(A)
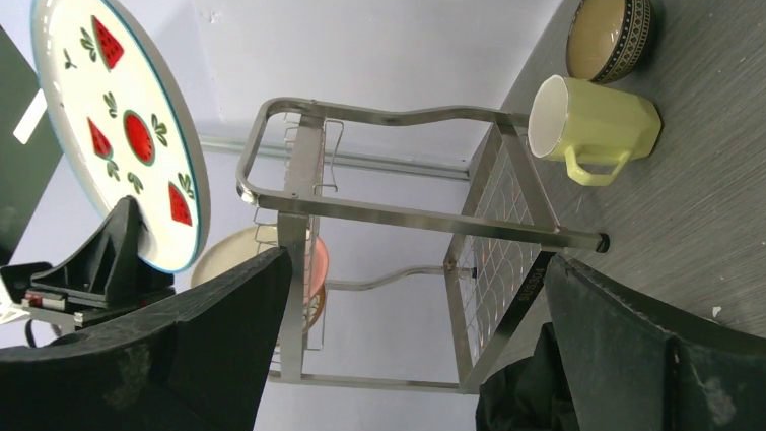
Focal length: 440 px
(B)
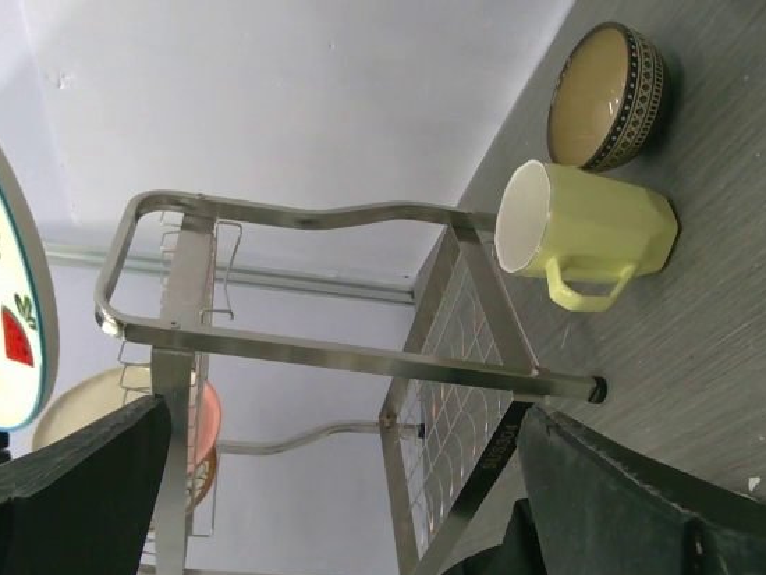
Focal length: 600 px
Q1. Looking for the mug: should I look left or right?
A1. right

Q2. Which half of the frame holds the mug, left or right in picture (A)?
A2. right

